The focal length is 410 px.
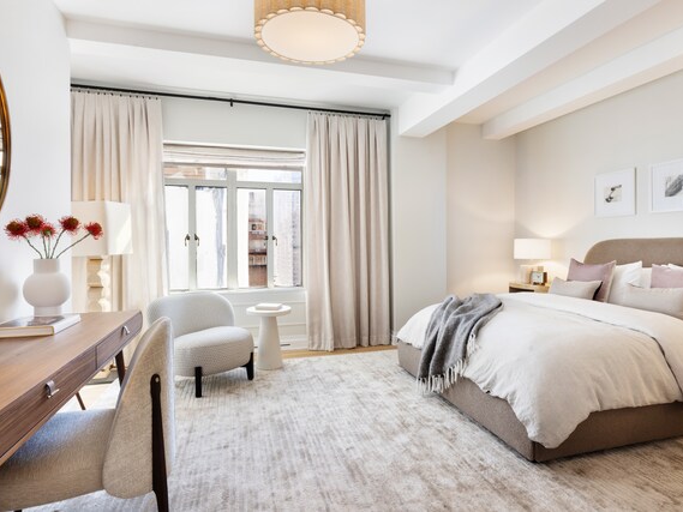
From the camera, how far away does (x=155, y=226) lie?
13.1ft

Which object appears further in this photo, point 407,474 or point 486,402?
point 486,402

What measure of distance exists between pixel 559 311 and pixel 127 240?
136 inches

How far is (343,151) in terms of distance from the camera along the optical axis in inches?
179

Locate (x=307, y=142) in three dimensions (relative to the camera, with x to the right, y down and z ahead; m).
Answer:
(-0.37, -1.24, 4.47)

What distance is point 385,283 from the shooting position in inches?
185

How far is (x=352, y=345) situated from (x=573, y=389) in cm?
276

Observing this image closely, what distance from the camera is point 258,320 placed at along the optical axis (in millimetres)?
4515

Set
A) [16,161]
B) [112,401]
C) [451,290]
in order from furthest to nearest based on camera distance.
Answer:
[451,290], [112,401], [16,161]

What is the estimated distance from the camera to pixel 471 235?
5223mm

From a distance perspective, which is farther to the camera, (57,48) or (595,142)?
(595,142)

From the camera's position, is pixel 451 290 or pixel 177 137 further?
pixel 451 290

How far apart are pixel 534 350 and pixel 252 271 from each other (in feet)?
10.6

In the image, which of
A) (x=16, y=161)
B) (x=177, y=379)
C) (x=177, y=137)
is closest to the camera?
(x=16, y=161)

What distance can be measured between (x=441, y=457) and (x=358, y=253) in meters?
2.76

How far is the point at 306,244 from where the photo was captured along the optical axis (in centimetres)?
450

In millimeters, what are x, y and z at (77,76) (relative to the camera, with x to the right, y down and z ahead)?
(-2412, -1645, 3775)

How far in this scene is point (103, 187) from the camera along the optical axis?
3.86m

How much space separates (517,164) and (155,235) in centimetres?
445

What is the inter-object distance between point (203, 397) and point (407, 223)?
285cm

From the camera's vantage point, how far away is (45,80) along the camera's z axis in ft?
7.67

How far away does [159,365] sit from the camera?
1365 mm

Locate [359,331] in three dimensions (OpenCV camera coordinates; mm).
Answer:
(205, 862, 4694)
